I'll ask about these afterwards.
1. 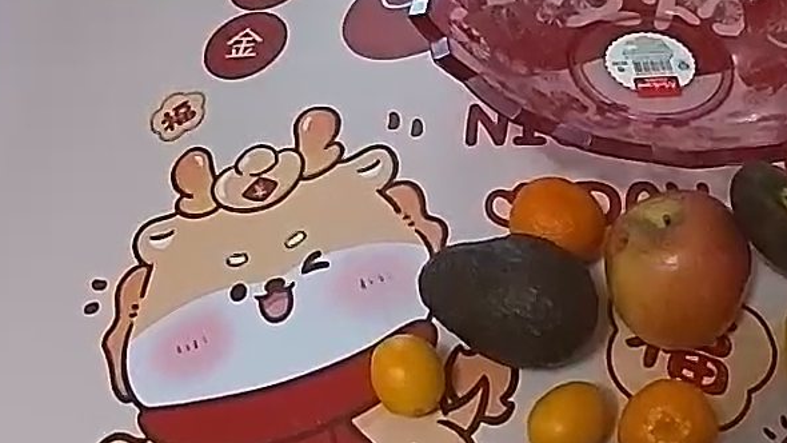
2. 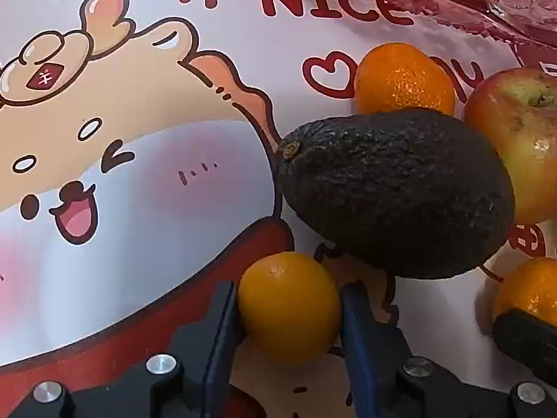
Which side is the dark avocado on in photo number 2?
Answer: right
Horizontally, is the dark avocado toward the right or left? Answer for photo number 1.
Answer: right
